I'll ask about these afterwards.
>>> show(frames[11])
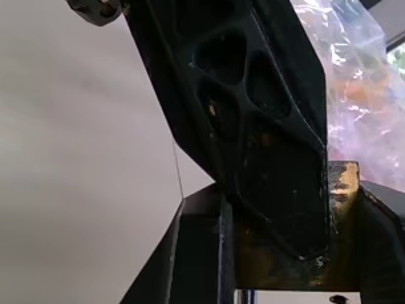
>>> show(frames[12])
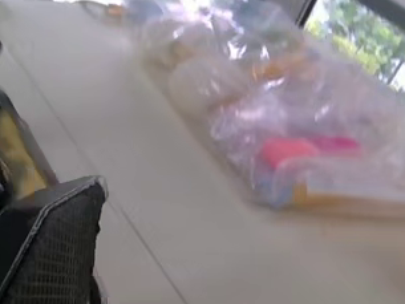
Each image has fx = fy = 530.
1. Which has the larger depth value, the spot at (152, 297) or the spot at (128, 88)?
The spot at (128, 88).
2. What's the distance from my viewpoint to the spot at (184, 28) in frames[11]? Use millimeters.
93 mm.
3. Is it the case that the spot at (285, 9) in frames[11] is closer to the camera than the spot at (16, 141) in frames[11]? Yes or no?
Yes.
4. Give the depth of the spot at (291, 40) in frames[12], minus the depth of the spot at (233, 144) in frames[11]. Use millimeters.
487 mm.
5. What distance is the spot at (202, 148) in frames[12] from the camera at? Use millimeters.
470 mm.
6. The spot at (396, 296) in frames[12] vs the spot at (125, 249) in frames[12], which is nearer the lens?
The spot at (125, 249) in frames[12].
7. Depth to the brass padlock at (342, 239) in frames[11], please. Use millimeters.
89 mm.
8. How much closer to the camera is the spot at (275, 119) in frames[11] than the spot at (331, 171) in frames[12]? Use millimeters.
325 mm.
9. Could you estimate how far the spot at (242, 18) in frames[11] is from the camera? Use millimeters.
91 mm.
